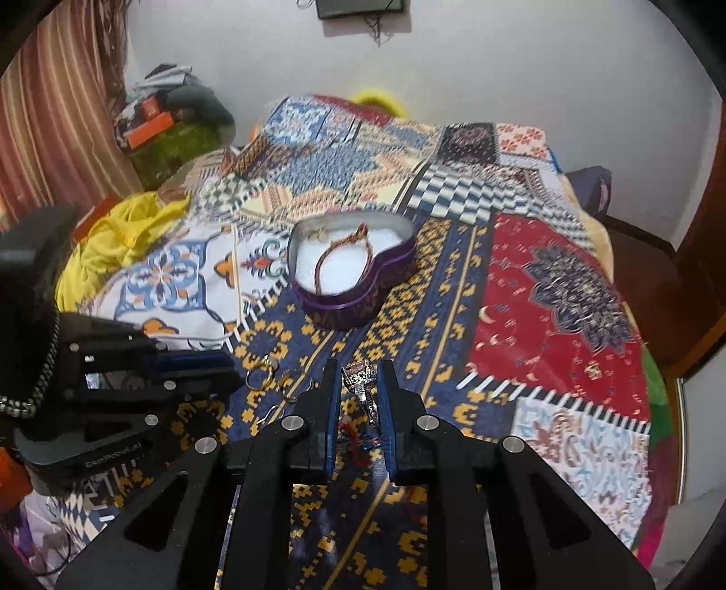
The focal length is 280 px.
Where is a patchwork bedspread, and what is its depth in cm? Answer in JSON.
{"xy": [510, 328], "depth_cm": 15.8}
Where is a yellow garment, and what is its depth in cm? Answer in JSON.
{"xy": [122, 236], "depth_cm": 46.8}
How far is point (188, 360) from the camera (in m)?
0.147
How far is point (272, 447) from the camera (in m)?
0.066
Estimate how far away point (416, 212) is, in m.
0.258
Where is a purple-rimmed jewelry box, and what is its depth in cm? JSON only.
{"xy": [346, 310], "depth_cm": 17.4}
